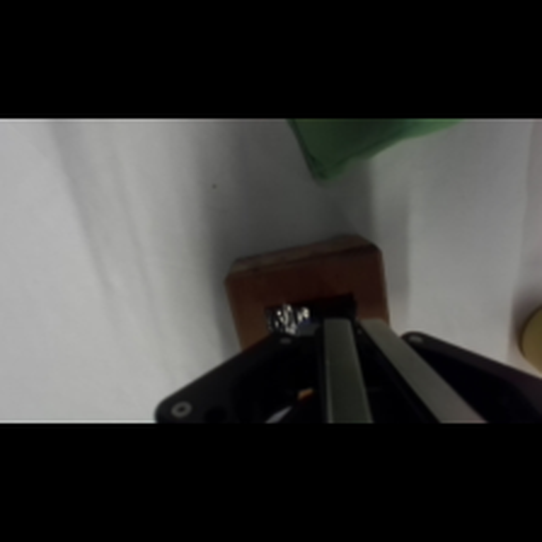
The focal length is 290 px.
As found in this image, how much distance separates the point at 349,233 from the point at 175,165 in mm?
120

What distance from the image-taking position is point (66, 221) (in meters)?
0.19

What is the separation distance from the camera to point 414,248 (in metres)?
0.20

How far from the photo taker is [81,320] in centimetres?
21.0

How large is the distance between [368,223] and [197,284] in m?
0.12

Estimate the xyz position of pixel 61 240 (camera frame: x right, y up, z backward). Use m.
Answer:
(-0.140, 0.023, -0.195)

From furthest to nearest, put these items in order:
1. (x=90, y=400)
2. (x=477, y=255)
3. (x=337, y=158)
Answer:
(x=90, y=400)
(x=477, y=255)
(x=337, y=158)

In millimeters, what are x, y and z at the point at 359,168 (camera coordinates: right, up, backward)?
(55, 67, -185)

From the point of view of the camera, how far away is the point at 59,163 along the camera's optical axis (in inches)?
7.18

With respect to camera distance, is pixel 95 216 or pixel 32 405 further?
pixel 32 405

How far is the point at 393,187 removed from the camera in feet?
0.62

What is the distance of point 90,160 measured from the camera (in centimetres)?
18.2

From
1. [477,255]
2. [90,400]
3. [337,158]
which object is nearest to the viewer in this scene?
[337,158]

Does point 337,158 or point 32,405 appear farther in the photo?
point 32,405

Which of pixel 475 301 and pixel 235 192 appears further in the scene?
pixel 475 301

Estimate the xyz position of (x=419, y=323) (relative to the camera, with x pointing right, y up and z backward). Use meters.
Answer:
(0.108, -0.035, -0.213)

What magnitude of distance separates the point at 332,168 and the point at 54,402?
0.27 metres

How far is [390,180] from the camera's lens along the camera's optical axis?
18.7cm

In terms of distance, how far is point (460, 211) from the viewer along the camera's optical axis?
19.2cm

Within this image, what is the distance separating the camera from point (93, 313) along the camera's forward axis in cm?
20.9

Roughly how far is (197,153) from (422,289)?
17.6 cm

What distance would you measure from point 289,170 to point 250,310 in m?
0.09

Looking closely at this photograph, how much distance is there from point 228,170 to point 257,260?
59 mm
